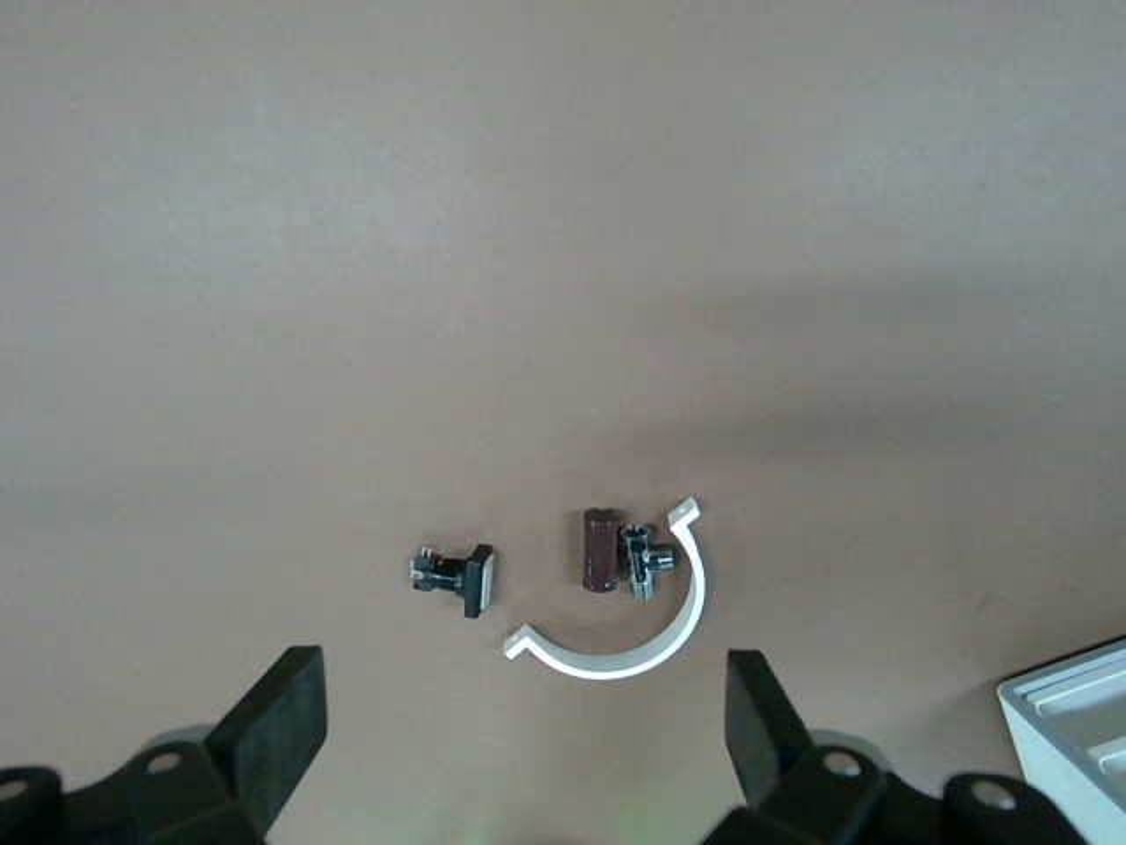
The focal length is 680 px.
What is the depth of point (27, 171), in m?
0.476
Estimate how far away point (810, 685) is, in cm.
59.4
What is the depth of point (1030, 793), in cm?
10.1
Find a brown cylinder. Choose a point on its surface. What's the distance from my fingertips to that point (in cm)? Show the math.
Where the fingertips would meet: pixel (525, 688), depth ≈ 16.4 cm
Brown cylinder: pixel (600, 564), depth ≈ 53.2 cm
Ahead = object depth - fingertip depth = 53.2 - 16.4 = 36.8 cm
Right of the fingertips ≈ 3.5 cm
Down from the fingertips ≈ 4.2 cm
Distance = √(ahead² + right² + down²) = √(36.8² + 3.5² + 4.2²) = 37.2 cm
